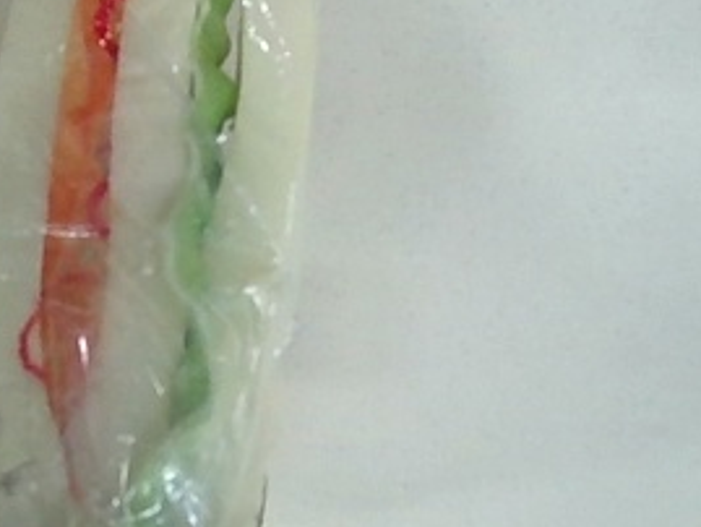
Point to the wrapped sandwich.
x=136, y=277

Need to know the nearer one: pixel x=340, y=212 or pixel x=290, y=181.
pixel x=290, y=181

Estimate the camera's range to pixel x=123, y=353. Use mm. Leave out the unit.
136

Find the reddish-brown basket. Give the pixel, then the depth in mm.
No reddish-brown basket in view.

